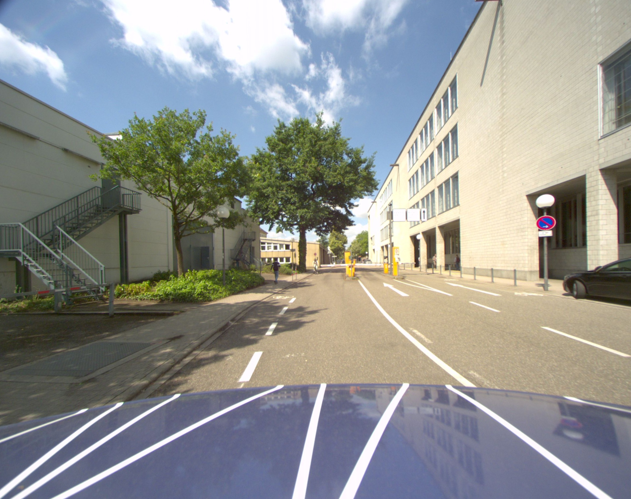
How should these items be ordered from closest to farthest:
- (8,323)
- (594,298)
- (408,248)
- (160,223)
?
(8,323), (594,298), (160,223), (408,248)

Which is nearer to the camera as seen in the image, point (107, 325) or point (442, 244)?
point (107, 325)

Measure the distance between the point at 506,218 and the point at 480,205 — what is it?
10.3 ft

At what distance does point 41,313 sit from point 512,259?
21288 millimetres

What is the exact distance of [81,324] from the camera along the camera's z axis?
262 inches

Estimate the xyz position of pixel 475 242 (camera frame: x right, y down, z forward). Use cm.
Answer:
(1237, -55, 1842)

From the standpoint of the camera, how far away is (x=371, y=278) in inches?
774

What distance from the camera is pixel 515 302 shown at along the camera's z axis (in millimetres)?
8371

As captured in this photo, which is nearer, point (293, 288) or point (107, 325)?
point (107, 325)

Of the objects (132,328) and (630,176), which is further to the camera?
(630,176)

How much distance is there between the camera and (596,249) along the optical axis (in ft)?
31.0

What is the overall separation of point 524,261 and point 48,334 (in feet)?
64.0

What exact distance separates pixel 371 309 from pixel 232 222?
9222 mm

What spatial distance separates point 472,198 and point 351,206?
13146 millimetres

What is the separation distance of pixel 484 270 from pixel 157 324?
19605 millimetres

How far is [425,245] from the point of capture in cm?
3073

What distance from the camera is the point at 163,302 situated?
28.7ft

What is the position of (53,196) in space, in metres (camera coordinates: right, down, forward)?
(-10.79, -2.15, 10.64)

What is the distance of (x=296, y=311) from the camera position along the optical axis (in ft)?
26.1

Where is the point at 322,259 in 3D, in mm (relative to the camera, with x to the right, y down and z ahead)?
(1768, 2472, 55635)

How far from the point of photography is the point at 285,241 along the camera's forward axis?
48899 millimetres

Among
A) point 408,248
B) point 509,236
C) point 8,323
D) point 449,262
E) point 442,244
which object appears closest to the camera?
point 8,323

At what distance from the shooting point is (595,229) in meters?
9.49
